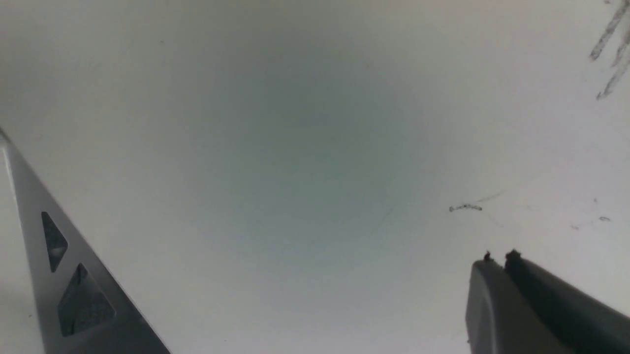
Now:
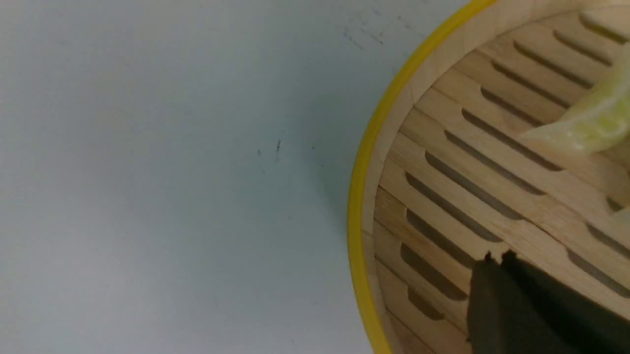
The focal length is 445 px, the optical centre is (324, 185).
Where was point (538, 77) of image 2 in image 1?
out of view
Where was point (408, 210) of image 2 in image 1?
out of view
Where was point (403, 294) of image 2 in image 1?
out of view
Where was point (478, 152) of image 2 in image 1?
out of view
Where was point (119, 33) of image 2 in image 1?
out of view
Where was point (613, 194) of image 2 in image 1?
out of view
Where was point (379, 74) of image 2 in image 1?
out of view
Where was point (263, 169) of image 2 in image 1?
out of view
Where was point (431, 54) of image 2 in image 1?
out of view
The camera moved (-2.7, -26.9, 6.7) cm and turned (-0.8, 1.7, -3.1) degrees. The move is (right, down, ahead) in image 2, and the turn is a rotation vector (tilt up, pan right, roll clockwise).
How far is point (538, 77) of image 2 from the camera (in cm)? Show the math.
In image 1: out of view, so can't triangulate
Depth ≈ 21.4 cm
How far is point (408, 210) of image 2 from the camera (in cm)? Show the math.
In image 1: out of view, so can't triangulate
Depth ≈ 21.8 cm
